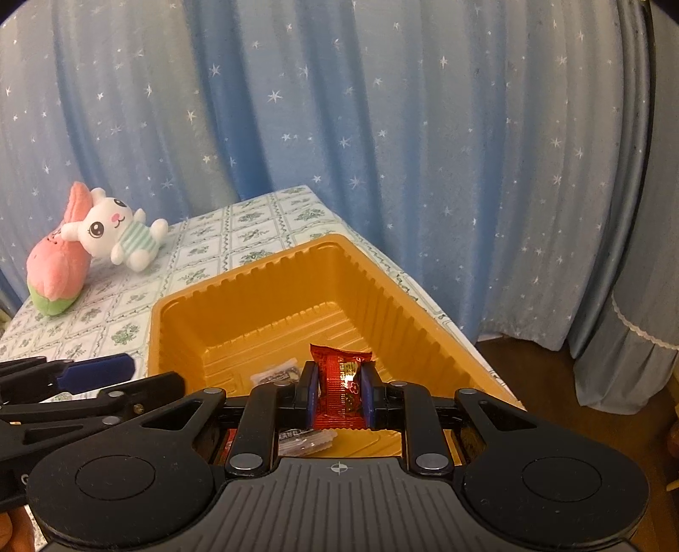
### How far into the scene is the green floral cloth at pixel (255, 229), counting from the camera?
0.517 m

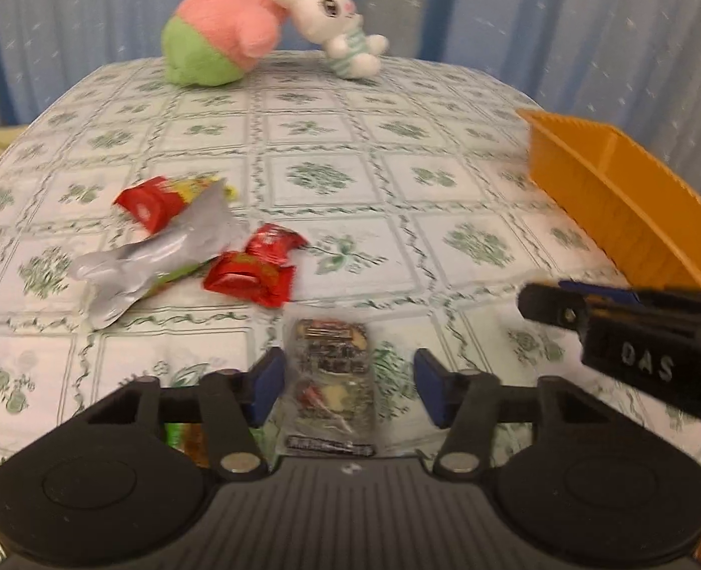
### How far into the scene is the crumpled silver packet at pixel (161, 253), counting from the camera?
0.180 m

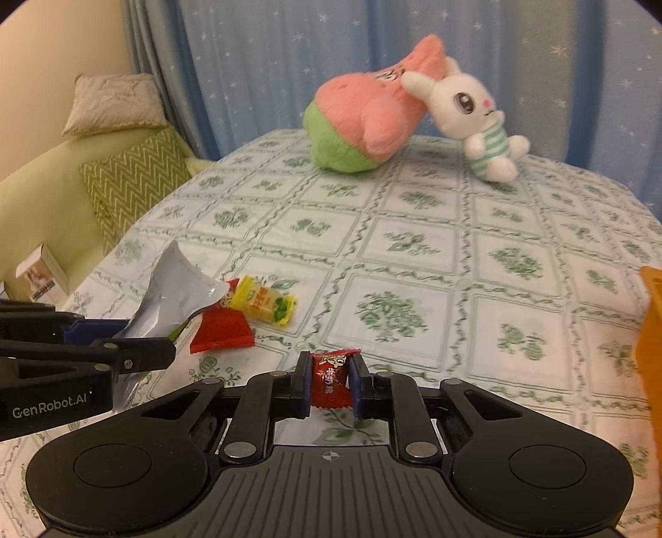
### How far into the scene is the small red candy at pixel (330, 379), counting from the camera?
0.125 m

